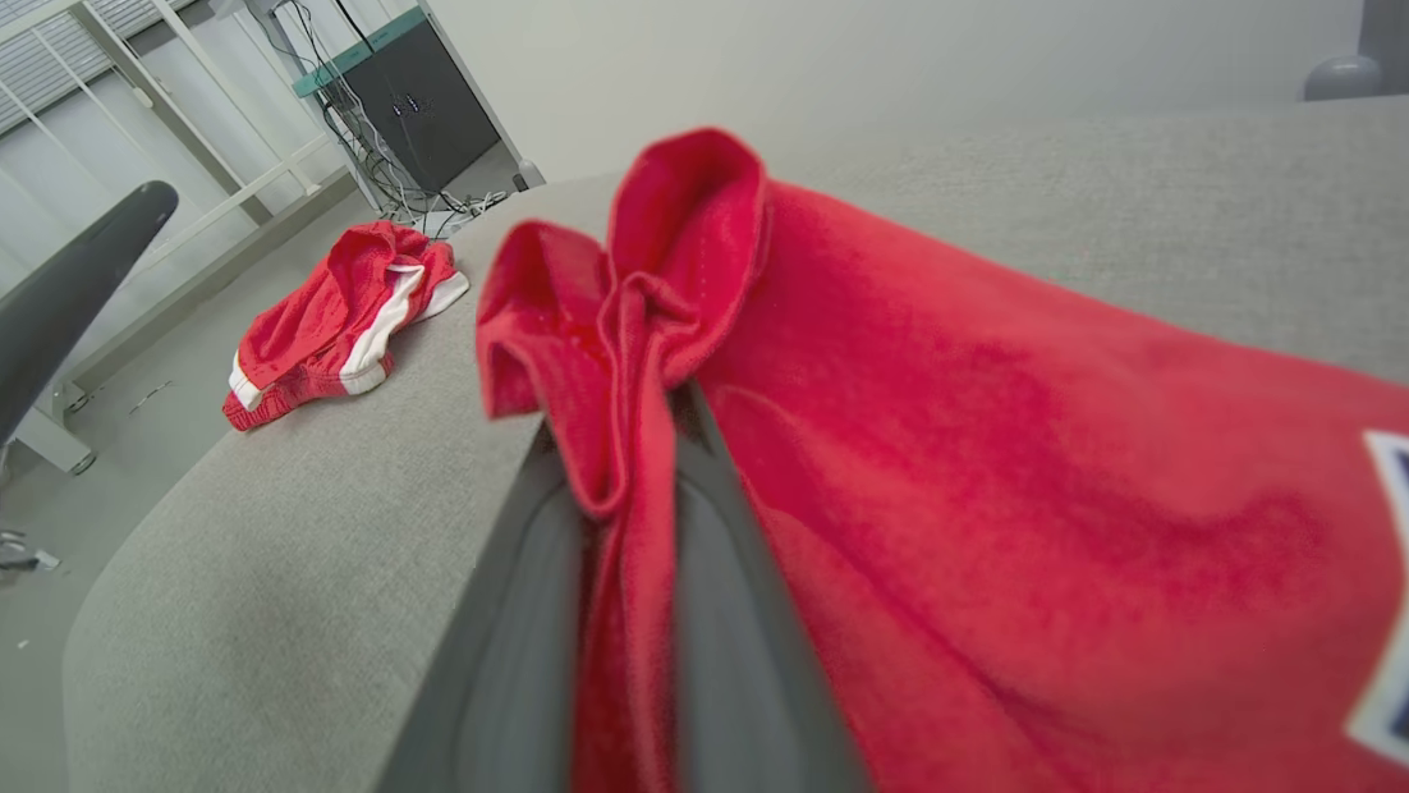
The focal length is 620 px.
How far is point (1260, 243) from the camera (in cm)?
17.5
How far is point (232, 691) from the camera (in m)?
0.236
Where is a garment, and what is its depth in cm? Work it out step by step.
Pixel: (386, 279)
Edges: (237, 427), (431, 242)
Span in the image = √((431 - 237)² + (427 - 242)²) = 268 px
Actual span ≈ 18.0 cm
Distance = focal length · actual span / span in the image = 620 · 18.0 / 268 = 41.6 cm
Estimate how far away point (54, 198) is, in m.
2.371
